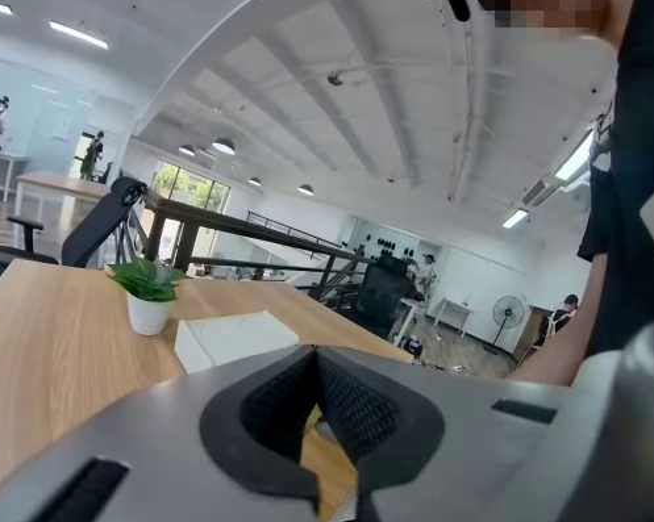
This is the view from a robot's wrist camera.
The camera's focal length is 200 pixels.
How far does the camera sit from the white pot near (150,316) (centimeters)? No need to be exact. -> Approx. 33 centimeters.
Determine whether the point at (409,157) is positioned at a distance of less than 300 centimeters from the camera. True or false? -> False.
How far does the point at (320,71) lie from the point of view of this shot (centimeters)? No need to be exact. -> Approx. 252 centimeters.
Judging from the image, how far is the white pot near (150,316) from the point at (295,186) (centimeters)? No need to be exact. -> Approx. 632 centimeters.
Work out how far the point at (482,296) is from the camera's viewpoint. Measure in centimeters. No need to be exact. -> Approx. 467 centimeters.
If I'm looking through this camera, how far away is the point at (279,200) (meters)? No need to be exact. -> Approx. 6.07 meters.
